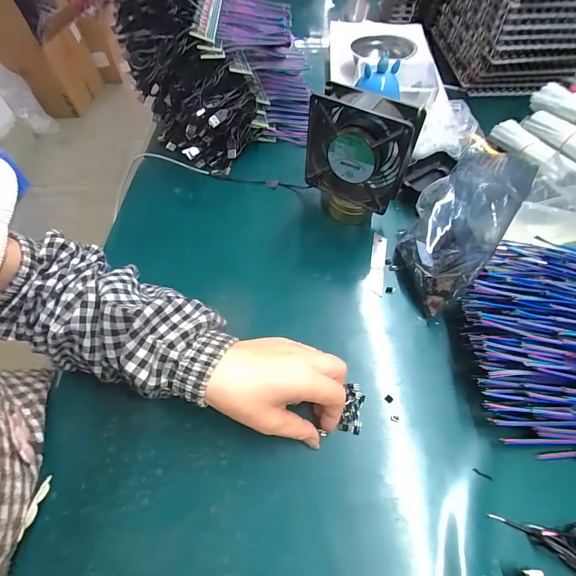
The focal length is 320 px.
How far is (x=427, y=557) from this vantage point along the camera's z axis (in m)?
0.25

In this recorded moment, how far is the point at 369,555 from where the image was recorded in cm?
25.1

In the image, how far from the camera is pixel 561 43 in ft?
1.73

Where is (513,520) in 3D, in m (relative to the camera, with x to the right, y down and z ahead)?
(0.183, 0.189, 0.260)

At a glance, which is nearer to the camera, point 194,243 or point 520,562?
point 520,562

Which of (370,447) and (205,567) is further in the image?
(370,447)

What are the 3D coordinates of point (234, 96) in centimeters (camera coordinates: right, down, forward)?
(-7.7, -27.4, 46.0)

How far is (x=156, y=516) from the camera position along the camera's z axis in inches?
10.38

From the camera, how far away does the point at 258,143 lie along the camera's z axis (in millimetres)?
549

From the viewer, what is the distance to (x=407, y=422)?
0.31 meters

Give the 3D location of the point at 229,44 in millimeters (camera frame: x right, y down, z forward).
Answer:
(-79, -328, 431)

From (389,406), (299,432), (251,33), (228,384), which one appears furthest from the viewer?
(251,33)

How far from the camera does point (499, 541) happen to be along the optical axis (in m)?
0.25

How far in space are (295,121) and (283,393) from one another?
47.7 cm

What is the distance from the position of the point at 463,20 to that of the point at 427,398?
73.0 cm

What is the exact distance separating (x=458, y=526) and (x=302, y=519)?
4.98 inches

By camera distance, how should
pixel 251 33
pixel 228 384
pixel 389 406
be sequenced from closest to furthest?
pixel 228 384
pixel 389 406
pixel 251 33

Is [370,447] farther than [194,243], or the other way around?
[194,243]

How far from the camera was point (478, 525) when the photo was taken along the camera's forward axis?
258 millimetres

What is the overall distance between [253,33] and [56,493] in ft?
1.89

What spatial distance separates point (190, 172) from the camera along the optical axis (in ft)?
1.66

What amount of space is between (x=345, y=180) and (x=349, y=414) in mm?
277

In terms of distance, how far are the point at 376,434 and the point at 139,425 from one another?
0.729 ft
